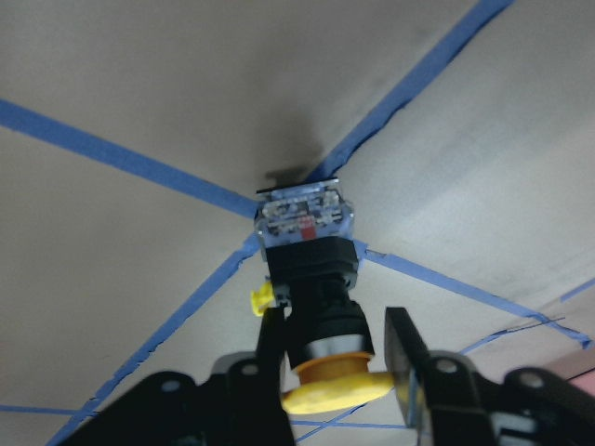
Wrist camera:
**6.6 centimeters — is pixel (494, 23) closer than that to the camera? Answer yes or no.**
no

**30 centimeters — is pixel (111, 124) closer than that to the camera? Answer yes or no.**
yes

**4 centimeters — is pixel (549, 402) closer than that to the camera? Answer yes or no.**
no

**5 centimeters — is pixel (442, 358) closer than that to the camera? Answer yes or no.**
no

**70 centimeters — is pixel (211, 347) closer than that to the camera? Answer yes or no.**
yes

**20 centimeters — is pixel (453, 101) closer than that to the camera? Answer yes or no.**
yes

